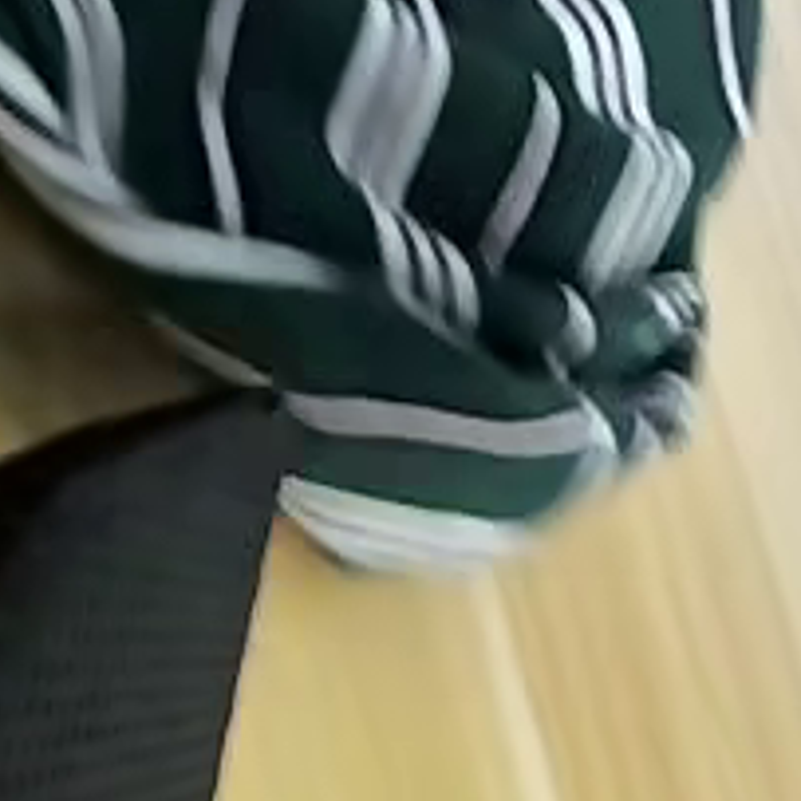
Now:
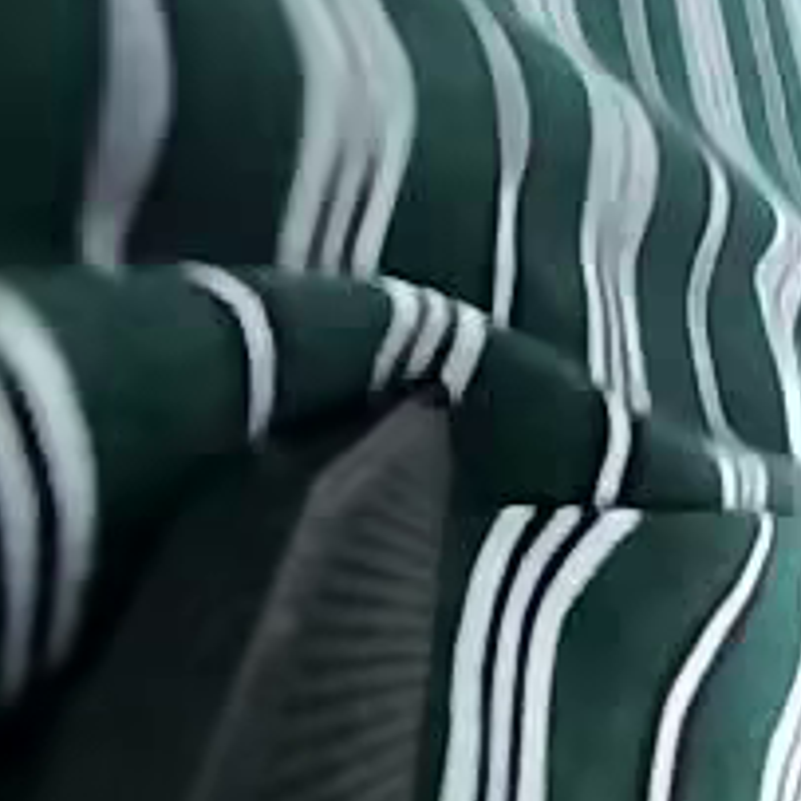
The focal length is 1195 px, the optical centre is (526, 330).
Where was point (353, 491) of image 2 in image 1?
on the gripper
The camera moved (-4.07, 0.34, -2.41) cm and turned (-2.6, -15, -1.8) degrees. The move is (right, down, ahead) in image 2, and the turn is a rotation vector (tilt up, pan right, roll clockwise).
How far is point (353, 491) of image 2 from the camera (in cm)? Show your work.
Same point in image 1: it moves with the camera, so can't triangulate
Depth by eye: about 7.6 cm
